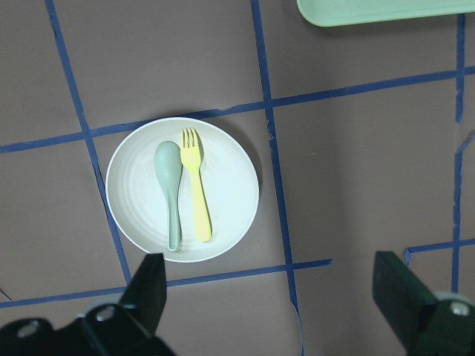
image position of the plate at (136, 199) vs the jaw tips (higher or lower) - Higher
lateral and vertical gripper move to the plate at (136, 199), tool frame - Left 0.166 metres, then down 0.058 metres
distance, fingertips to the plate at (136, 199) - 0.354 metres
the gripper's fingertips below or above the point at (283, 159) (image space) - Below
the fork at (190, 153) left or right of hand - Left
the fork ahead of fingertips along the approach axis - 0.289 metres
